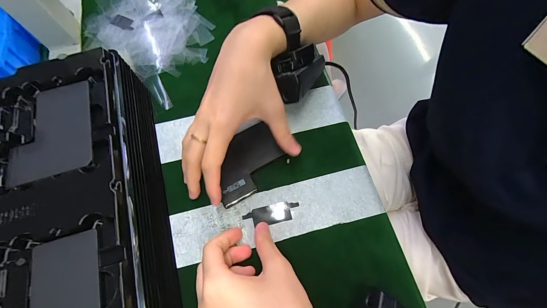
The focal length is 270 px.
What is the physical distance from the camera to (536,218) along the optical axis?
244 mm

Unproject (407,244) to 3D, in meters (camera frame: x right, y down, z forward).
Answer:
(0.216, 0.146, 0.427)

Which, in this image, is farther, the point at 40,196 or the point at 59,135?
the point at 59,135

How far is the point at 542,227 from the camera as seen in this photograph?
0.240m

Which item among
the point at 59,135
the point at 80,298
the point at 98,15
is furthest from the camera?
the point at 98,15

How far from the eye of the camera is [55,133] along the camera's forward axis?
0.230 m

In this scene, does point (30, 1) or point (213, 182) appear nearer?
point (213, 182)

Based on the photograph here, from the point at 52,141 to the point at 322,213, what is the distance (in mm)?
250

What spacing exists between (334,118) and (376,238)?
0.439 feet

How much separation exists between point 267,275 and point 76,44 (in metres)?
0.387

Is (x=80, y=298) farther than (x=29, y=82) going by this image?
No

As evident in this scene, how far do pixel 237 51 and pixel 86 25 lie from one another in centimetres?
28.4

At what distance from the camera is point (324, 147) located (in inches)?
11.42

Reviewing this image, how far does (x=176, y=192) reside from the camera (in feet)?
0.918

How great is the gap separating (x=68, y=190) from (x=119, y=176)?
0.121 feet

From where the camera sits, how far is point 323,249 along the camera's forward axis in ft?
0.818

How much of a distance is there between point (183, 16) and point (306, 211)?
0.318m

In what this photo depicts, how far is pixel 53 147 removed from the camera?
0.736 feet

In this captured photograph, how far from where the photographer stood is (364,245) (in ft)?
0.806

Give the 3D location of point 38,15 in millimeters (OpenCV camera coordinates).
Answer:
(-277, -163, 313)

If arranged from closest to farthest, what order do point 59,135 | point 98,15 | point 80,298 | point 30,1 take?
point 80,298 → point 59,135 → point 30,1 → point 98,15

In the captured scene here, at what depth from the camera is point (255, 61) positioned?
0.779 ft

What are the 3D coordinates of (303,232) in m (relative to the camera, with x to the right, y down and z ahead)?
(0.029, 0.077, 0.258)
